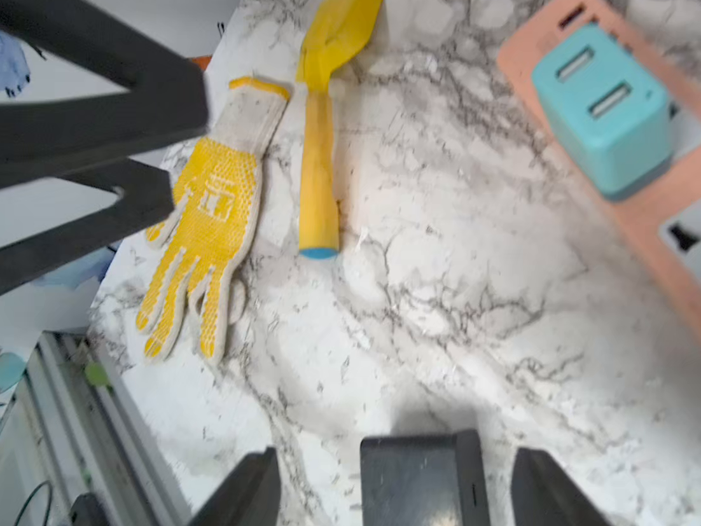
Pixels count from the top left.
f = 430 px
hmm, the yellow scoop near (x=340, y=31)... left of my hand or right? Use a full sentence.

The lateral correction needed for the yellow scoop near (x=340, y=31) is to the left.

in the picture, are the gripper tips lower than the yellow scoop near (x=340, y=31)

Yes.

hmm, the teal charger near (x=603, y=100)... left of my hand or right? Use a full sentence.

The lateral correction needed for the teal charger near (x=603, y=100) is to the right.

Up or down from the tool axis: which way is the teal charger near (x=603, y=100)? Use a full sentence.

For pointing at the teal charger near (x=603, y=100), the required vertical shift in the gripper frame is up.

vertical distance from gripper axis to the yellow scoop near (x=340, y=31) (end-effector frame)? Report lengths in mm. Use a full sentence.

The vertical component of the yellow scoop near (x=340, y=31)'s offset from the gripper axis, in the wrist image, is 75 mm up.

